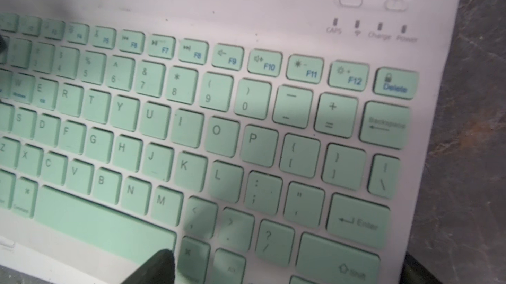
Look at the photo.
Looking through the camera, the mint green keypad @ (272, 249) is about 9.5cm away.
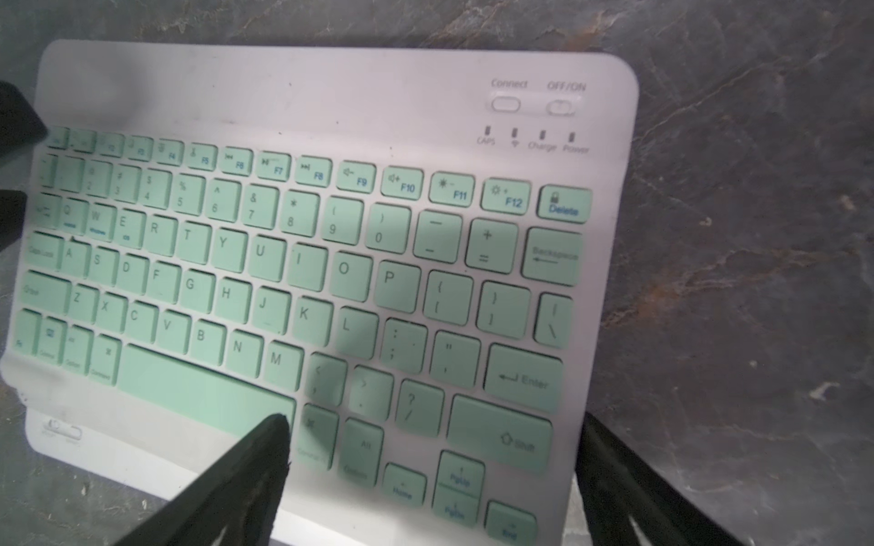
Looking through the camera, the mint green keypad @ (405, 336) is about 9.9cm away.
